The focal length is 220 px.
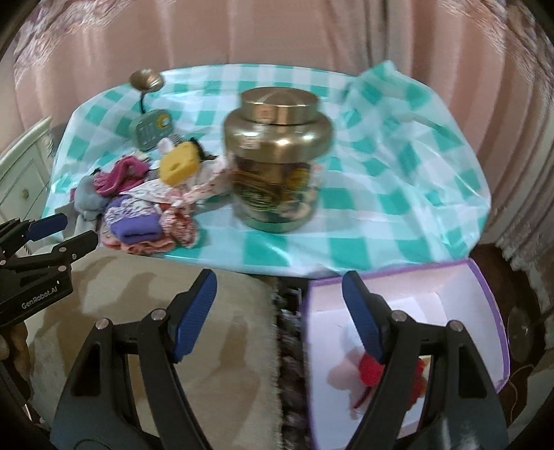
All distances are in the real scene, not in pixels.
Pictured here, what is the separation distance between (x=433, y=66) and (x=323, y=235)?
0.525 metres

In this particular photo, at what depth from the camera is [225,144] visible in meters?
0.225

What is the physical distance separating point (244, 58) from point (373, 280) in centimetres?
70.0

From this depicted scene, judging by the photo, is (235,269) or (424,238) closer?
(235,269)

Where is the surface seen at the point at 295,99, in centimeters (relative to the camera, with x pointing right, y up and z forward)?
(1.9, 13.2, 19.9)

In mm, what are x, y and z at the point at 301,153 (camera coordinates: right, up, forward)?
(25, 72, 207)

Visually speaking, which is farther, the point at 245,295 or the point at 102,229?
the point at 102,229

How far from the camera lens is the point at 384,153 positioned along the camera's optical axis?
430mm

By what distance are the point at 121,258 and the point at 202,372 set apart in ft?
0.554

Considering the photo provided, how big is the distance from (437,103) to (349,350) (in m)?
0.447

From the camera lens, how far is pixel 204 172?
0.313 metres

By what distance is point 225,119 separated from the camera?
23.1 cm

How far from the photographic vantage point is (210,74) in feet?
1.763

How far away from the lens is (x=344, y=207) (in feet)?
1.098

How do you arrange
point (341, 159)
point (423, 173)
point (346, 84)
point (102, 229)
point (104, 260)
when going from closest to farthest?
point (104, 260), point (102, 229), point (423, 173), point (341, 159), point (346, 84)

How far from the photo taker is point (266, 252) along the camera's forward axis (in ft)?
0.877

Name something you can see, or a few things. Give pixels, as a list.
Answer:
- purple-edged box (486, 312)

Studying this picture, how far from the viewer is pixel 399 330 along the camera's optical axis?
6.3 centimetres
